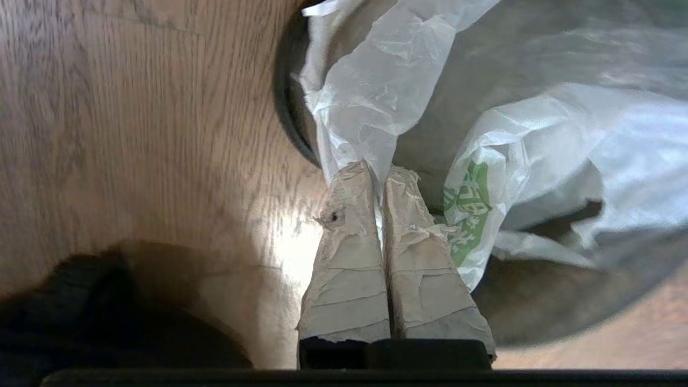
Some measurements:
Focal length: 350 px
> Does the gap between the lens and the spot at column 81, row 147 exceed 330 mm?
yes
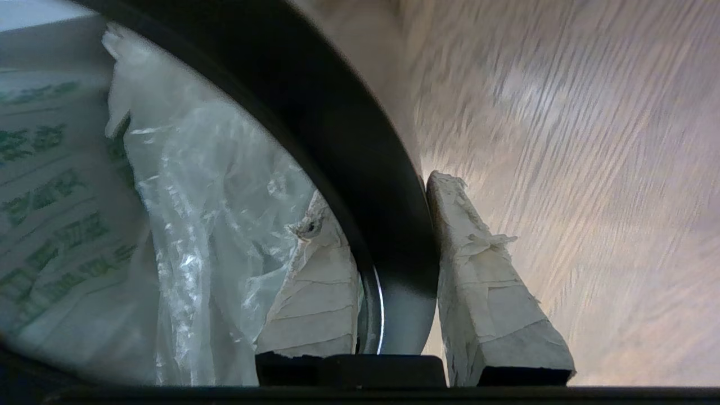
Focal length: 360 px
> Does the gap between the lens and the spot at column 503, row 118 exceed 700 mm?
no
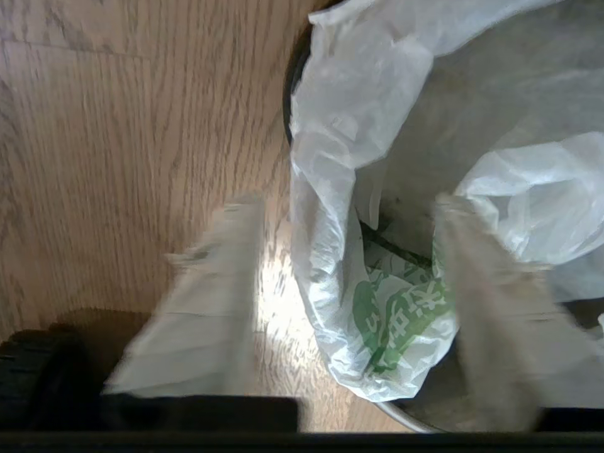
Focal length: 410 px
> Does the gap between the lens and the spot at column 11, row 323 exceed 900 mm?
no
